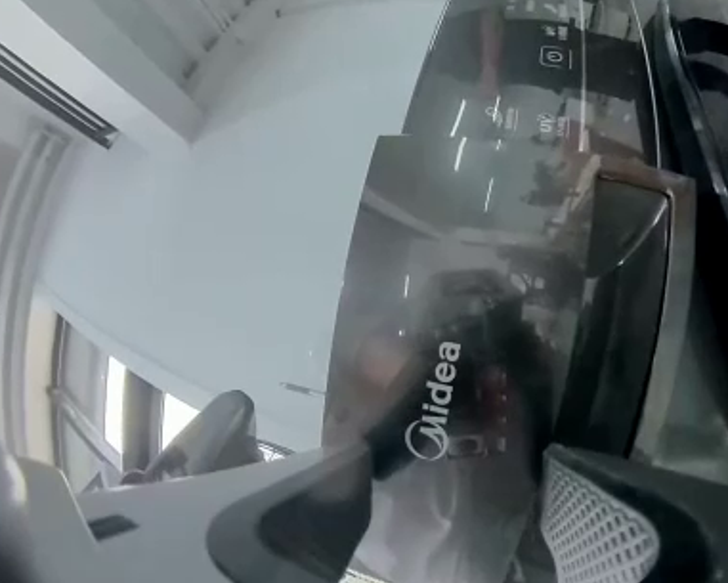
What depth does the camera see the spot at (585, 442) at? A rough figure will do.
81mm
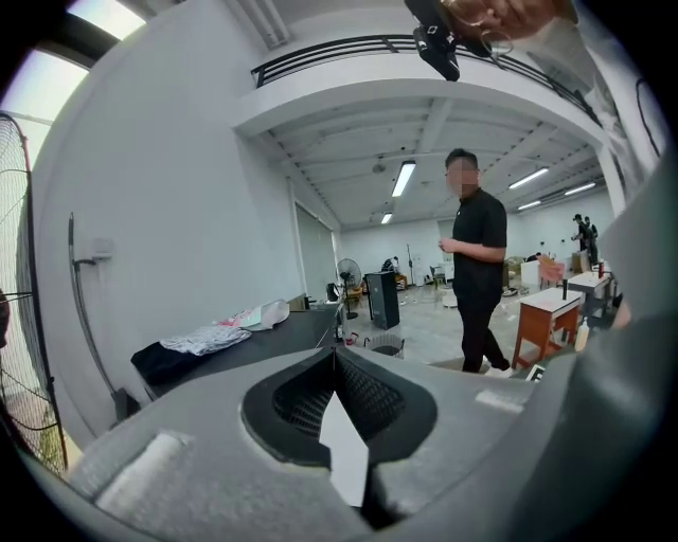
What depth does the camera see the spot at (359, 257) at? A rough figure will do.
5202mm
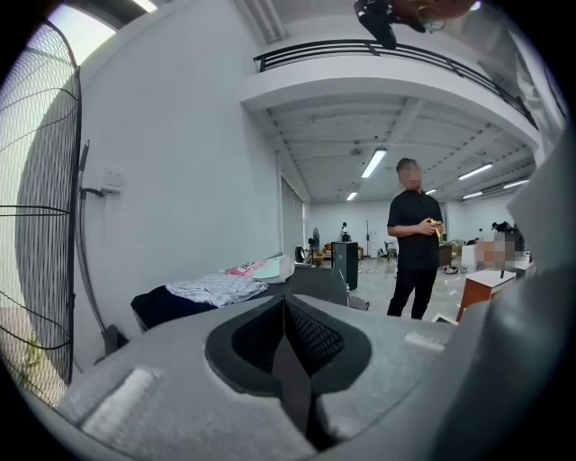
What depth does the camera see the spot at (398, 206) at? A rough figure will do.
931mm
